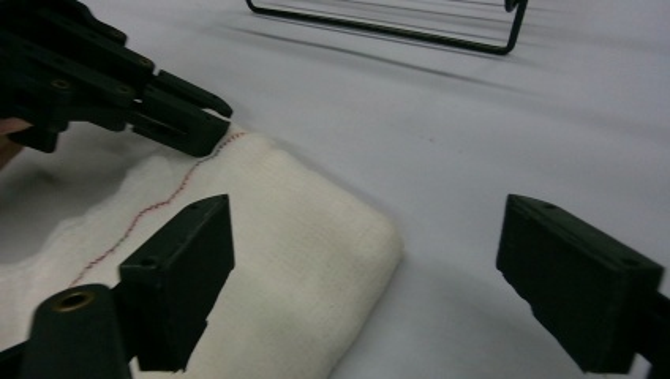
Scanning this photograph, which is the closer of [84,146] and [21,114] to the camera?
[21,114]

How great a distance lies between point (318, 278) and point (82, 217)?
13.9cm

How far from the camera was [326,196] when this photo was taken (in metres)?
0.137

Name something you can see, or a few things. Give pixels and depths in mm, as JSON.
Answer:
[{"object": "towel", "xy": [277, 237], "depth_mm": 134}]

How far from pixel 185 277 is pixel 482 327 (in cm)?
9.8

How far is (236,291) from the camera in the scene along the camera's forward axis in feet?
0.402

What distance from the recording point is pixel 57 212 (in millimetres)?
187

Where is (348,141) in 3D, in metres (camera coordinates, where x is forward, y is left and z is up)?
(0.177, -0.007, 0.025)

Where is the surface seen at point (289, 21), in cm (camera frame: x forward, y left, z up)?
(25.7, 3.3, 12.6)

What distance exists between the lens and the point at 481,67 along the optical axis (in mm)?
190

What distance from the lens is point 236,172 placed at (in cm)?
15.5

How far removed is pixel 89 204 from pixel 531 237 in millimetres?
209

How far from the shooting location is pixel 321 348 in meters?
0.112

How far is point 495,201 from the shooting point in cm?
14.2

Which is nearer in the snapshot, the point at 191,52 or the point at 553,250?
the point at 553,250

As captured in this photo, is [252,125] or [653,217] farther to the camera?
[252,125]

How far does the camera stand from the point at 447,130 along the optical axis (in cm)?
16.9

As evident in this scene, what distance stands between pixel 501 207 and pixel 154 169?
171mm
